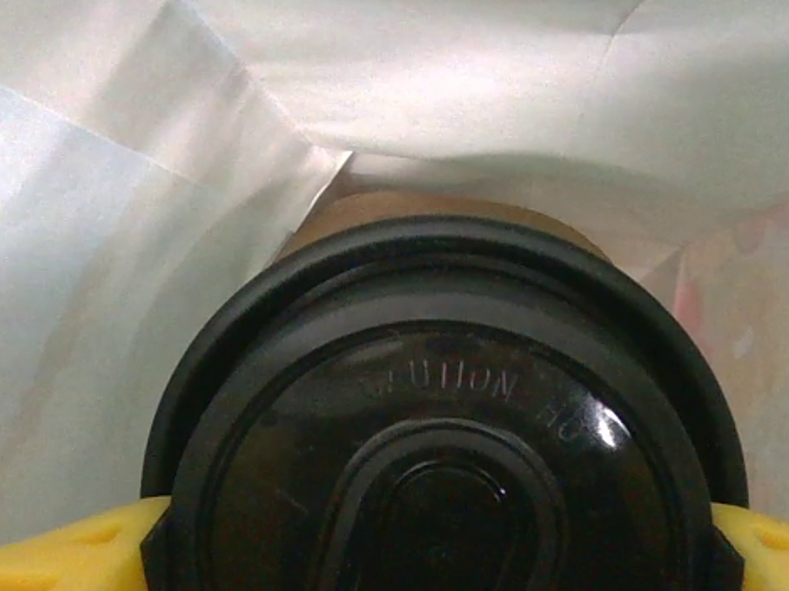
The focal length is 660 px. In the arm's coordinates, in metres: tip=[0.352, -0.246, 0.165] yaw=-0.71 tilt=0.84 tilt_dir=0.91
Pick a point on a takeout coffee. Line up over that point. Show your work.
Takeout coffee: pixel (444, 405)
Going straight down, the gripper lands at: (435, 541)
Error right in the image ~ 0.002 m
Error up in the image ~ 0.016 m
Image right, in the arm's axes = (cos(yaw), sin(yaw)) = (cos(-0.71), sin(-0.71)) = (0.758, -0.652)
Image up, in the arm's axes = (-sin(yaw), cos(yaw)) = (0.652, 0.758)
Move = error right * image right + error up * image up = 0.002 * (0.758, -0.652) + 0.016 * (0.652, 0.758) = (0.012, 0.011) m
Target = tip + move = (0.352, -0.246) + (0.012, 0.011) = (0.364, -0.235) m
Distance to move = sqrt(0.012**2 + 0.011**2) = 0.016 m
Already lined up (within 0.02 m)? 0.016 < 0.02, so yes
